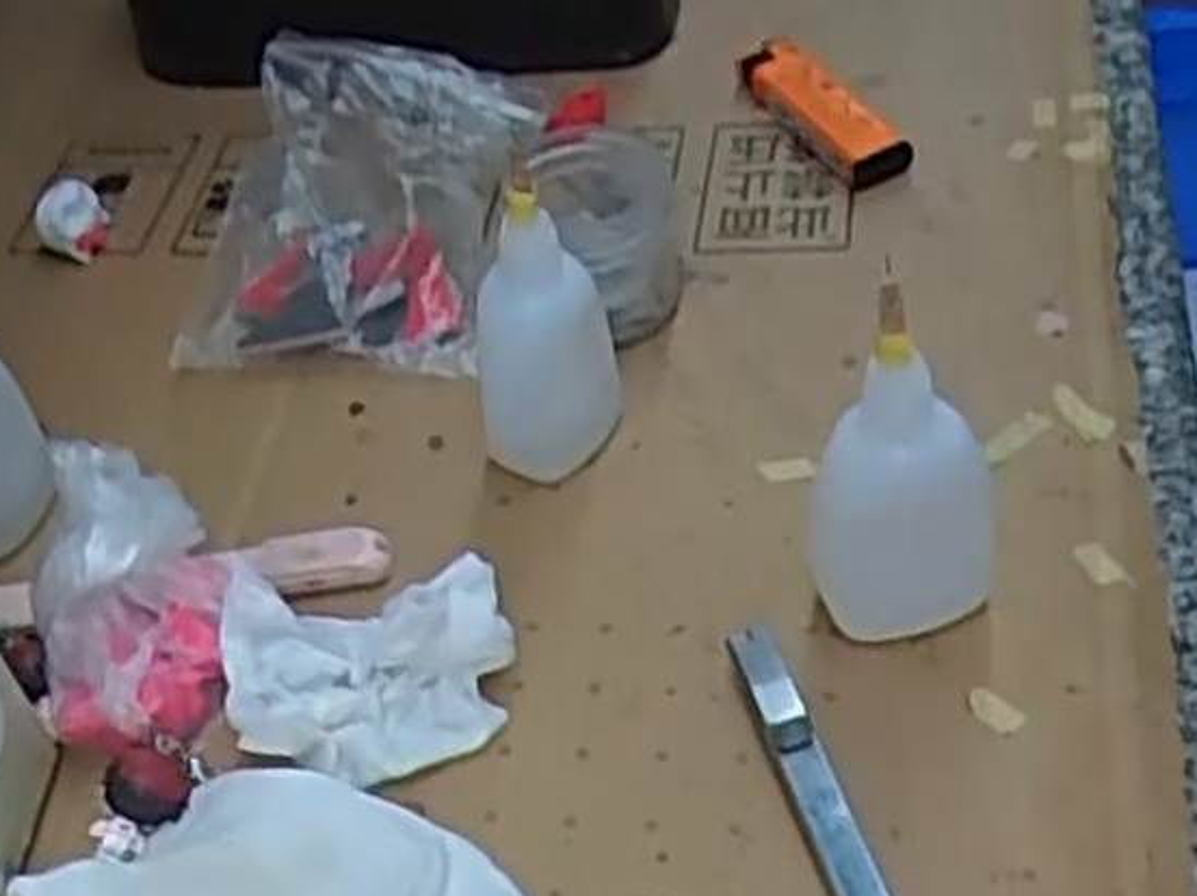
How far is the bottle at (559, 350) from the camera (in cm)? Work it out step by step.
Edge pixels: (523, 178), (559, 482)
Physical size ≈ 8.4 cm
Size in the image = √((559 − 523)² + (482 − 178)²) = 306 px
Focal length ≈ 1670 px
Depth = focal length × physical size ÷ size in the image = 1670 × 8.4 ÷ 306 = 45.8 cm
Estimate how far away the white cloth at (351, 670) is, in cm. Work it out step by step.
Edge pixels: (223, 654), (516, 654)
Physical size ≈ 7.3 cm
Size in the image = 516 − 223 = 293 px
Depth = focal length × physical size ÷ size in the image = 1670 × 7.3 ÷ 293 = 41.6 cm
